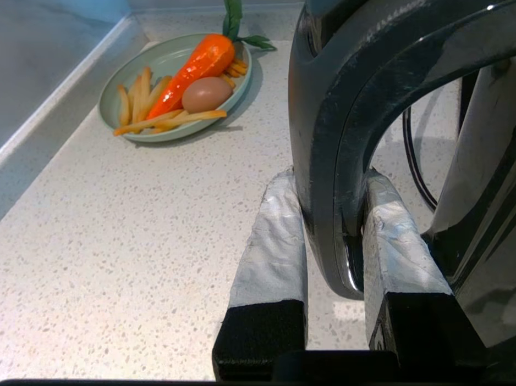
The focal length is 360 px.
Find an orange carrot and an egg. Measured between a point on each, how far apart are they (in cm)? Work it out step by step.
Orange carrot: at (212, 56), depth ~ 43.1 cm
Egg: at (207, 93), depth ~ 39.7 cm
Difference in the image plane ~ 5.6 cm
Depth difference = 43.1 - 39.7 = 3.4 cm
Total distance = sqrt(difference in the image plane**2 + depth difference**2) = sqrt(5.6**2 + 3.4**2) = 6.6 cm
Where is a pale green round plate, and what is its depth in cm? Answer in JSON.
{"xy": [165, 56], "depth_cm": 49.6}
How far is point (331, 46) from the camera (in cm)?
7.7
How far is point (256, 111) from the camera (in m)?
0.425
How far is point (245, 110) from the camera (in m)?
0.430
